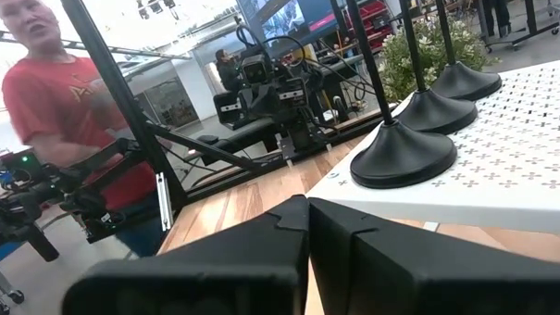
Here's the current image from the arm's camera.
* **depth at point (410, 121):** 9.4 in
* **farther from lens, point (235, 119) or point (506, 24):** point (506, 24)
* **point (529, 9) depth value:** 143.2 in
